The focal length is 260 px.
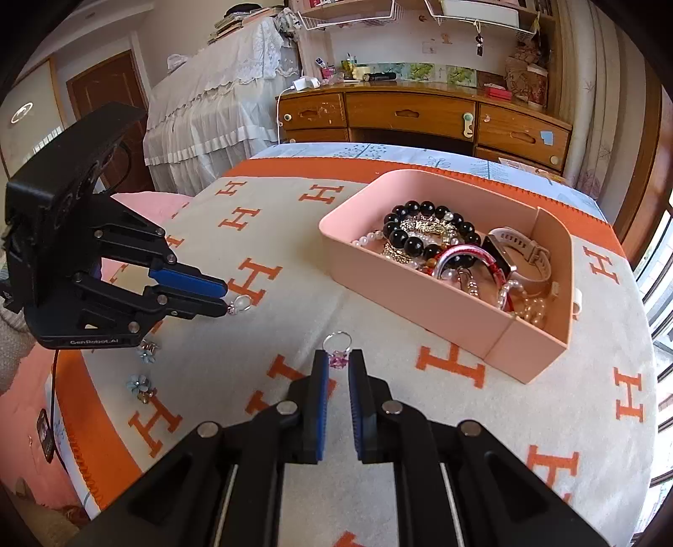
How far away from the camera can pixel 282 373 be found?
0.516 ft

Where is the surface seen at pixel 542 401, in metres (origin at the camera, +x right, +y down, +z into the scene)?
(0.130, 0.070, 0.112)

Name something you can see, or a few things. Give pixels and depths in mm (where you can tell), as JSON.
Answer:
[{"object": "watch", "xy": [517, 257]}, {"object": "wooden dresser", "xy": [421, 112], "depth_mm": 701}]

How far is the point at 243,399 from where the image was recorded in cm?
14.8

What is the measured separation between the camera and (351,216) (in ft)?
0.667

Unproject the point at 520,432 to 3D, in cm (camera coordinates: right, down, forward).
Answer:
(10.7, 8.4, 10.5)

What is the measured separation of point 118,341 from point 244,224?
0.209 metres

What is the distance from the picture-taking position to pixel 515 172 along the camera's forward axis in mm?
306

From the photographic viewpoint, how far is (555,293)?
130 millimetres

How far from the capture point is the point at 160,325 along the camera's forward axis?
20.0cm

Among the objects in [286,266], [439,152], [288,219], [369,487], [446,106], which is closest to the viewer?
[369,487]

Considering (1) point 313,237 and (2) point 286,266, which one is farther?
(1) point 313,237

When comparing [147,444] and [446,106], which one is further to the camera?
[446,106]

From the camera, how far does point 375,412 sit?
0.254 feet

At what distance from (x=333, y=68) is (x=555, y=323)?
1.498 meters

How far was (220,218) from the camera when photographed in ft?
1.003

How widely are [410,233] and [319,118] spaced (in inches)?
37.65

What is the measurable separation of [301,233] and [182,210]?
252 millimetres
